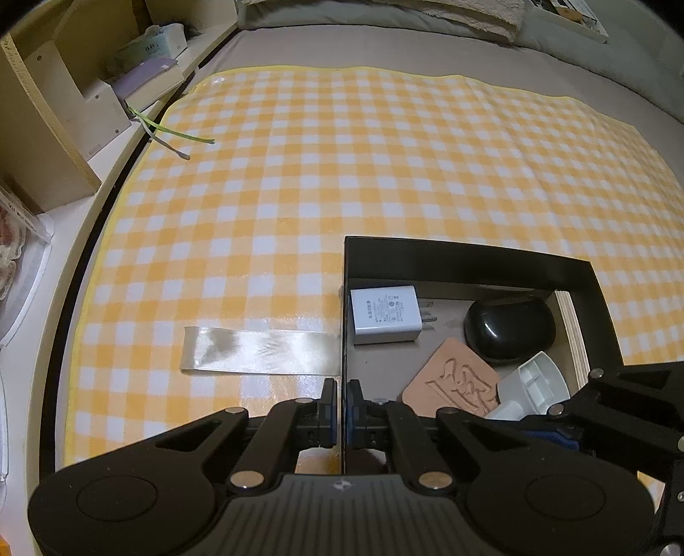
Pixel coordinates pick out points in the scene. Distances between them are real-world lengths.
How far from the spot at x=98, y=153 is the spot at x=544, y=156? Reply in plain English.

Going straight from the spot at x=544, y=156 to the spot at x=98, y=153 covers 640 mm.

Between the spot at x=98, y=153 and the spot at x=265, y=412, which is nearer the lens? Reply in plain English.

Between the spot at x=265, y=412 and the spot at x=98, y=153, the one closer to the camera is the spot at x=265, y=412.

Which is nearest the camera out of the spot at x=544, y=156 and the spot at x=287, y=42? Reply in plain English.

Looking at the spot at x=544, y=156 and the spot at x=287, y=42, what sits nearer the lens is the spot at x=544, y=156.

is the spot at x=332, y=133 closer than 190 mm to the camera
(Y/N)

N

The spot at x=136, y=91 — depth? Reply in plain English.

The depth of the spot at x=136, y=91 is 311 mm.

